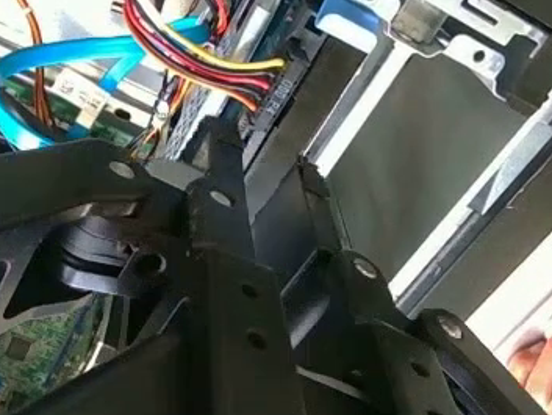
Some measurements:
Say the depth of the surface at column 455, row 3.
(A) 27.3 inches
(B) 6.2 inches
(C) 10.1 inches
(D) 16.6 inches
B
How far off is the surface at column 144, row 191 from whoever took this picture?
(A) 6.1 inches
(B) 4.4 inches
B
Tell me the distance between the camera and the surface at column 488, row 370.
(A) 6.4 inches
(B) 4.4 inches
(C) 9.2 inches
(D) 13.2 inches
B
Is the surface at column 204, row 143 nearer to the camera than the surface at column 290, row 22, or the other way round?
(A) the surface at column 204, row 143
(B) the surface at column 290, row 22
A
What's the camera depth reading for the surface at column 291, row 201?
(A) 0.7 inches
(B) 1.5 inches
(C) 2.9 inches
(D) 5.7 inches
D
